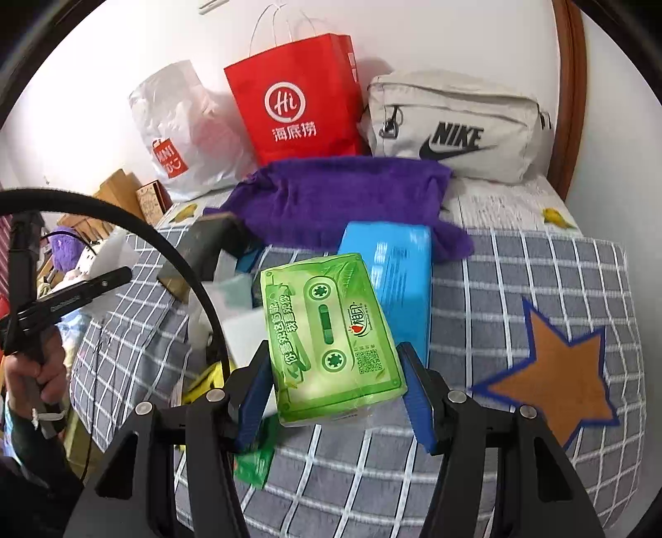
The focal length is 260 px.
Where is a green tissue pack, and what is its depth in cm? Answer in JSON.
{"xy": [334, 355], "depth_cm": 10.0}
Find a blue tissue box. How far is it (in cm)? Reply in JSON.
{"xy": [396, 253], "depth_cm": 21.9}
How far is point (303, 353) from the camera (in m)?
0.100
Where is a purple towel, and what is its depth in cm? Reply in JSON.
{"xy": [295, 202], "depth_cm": 40.2}
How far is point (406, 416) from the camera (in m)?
0.181
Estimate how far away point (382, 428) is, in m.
0.180
